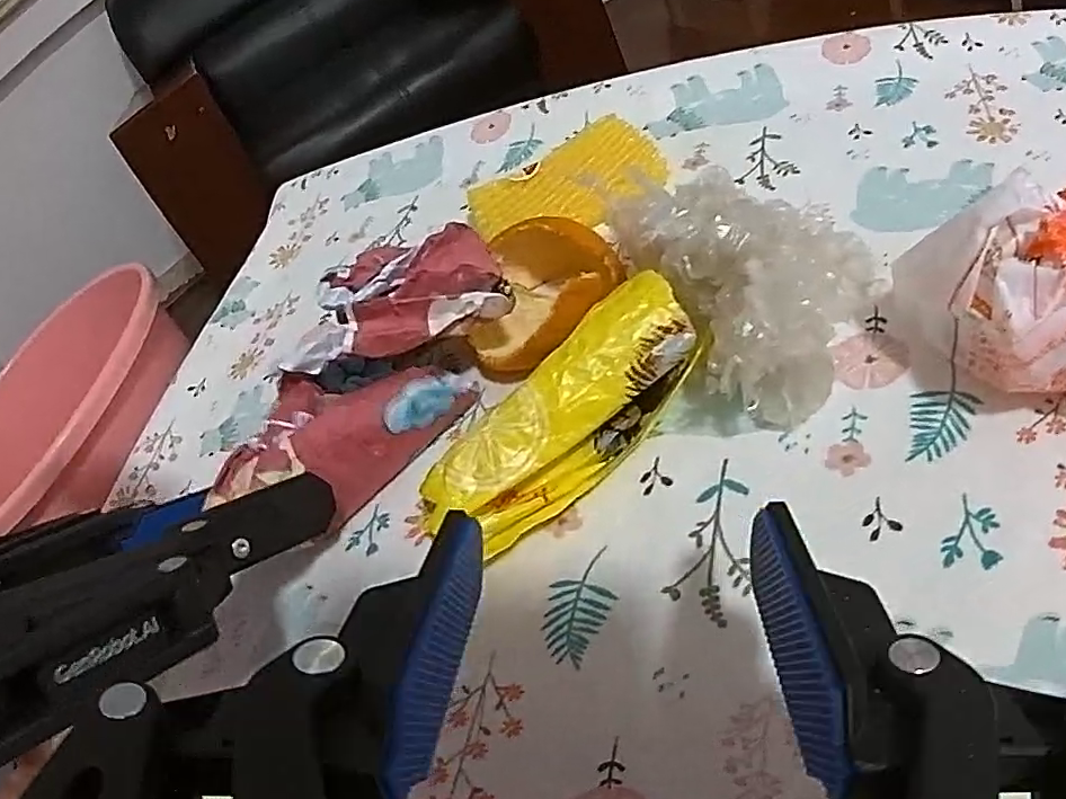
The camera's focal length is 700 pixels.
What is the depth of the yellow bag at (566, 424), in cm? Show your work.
True size ≈ 3.3 cm
Opposite edges: (525, 382), (610, 469)
Size in the image = √((610 − 525)² + (469 − 382)²) = 122 px
Distance = focal length × true size ÷ size in the image = 700 × 3.3 ÷ 122 = 18.9 cm
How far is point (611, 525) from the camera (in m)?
0.178
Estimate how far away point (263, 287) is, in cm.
34.2
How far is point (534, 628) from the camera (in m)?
0.164
